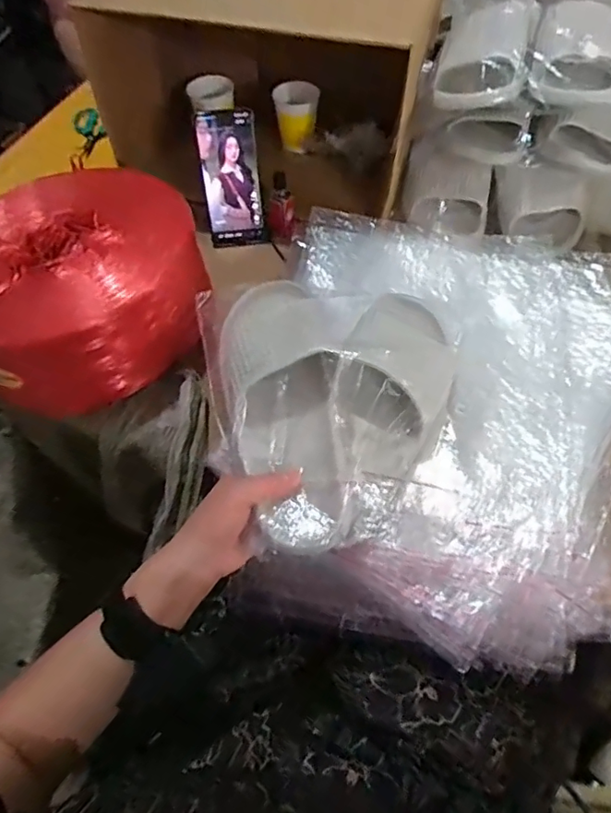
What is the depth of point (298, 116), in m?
0.770
